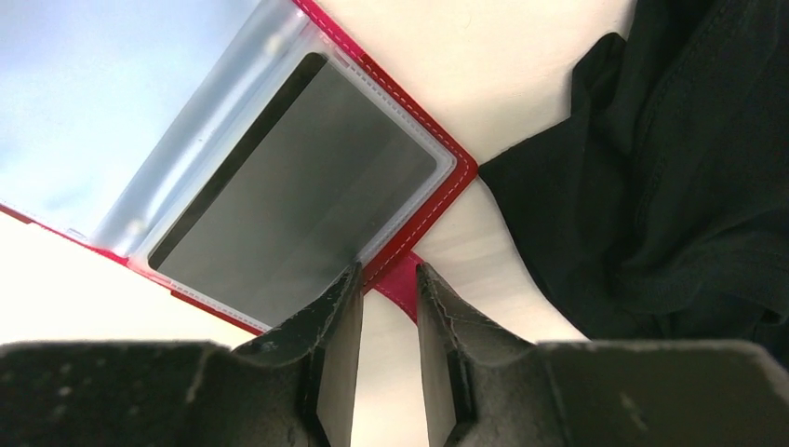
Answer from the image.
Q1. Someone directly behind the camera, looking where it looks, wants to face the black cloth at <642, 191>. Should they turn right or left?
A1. right

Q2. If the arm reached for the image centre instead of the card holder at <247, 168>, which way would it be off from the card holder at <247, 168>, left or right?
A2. right

